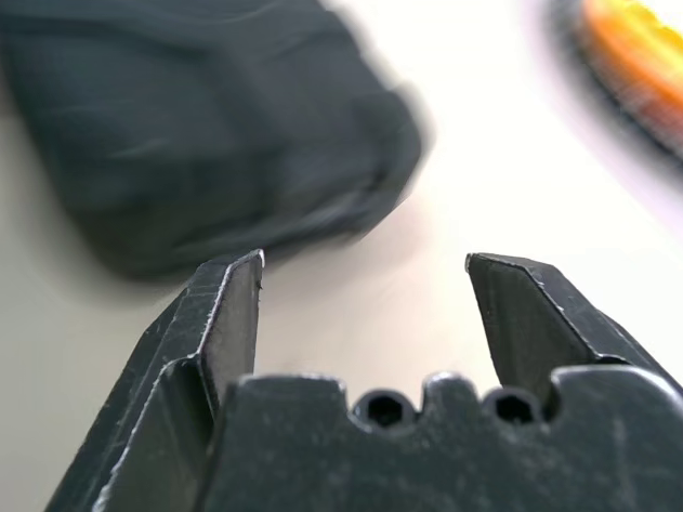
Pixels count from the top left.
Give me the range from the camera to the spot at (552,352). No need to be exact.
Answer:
Its depth is about 7 centimeters.
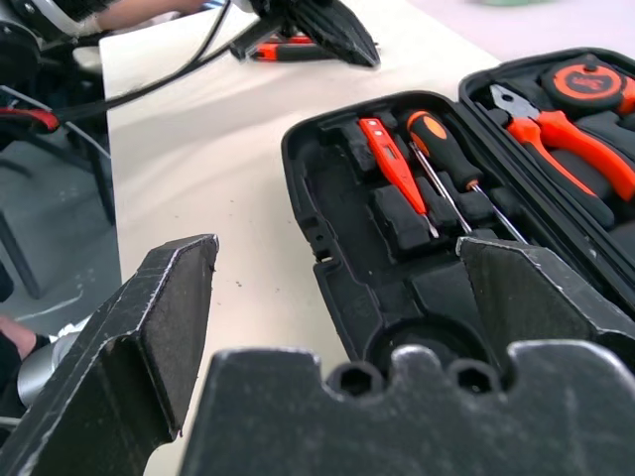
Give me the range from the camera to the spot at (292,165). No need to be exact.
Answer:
Its depth is about 29 centimeters.
